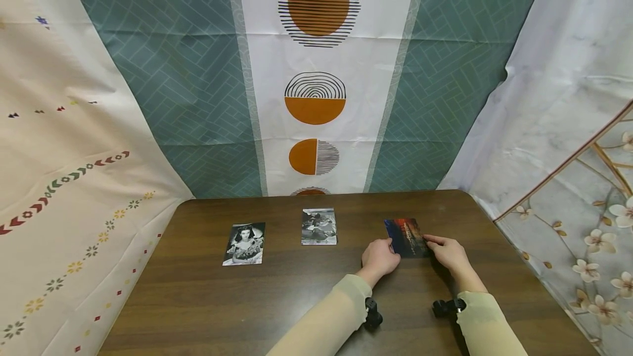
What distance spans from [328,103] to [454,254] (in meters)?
0.503

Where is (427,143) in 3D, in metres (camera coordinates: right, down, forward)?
(0.321, -0.116, 0.693)

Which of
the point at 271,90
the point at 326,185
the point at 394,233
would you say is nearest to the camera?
the point at 271,90

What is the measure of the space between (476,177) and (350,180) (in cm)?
41.6

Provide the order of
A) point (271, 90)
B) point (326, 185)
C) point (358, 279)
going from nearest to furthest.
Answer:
point (358, 279), point (271, 90), point (326, 185)

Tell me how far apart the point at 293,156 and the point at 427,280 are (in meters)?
0.510

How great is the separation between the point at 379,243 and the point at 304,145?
14.05 inches

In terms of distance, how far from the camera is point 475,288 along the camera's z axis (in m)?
0.473

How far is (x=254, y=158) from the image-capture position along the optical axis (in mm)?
698

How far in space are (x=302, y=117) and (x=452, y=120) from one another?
16.21 inches

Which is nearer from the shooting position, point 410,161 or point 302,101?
point 302,101

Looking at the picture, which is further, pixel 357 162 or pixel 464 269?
pixel 357 162

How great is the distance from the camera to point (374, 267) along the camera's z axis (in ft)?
1.665

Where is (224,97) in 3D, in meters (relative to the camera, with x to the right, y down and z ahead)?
(-0.221, -0.210, 0.542)

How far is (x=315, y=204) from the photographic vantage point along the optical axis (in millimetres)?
781

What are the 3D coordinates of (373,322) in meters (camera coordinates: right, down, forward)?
(0.107, 0.318, 0.466)

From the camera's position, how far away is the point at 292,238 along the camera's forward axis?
0.665 meters

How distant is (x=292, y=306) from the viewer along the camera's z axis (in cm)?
53.0

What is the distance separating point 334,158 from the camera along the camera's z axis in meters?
0.712

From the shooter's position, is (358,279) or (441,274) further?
(441,274)

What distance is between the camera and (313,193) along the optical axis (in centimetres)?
81.6

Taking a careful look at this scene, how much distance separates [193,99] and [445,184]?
0.802 meters

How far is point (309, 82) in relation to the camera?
55.8cm
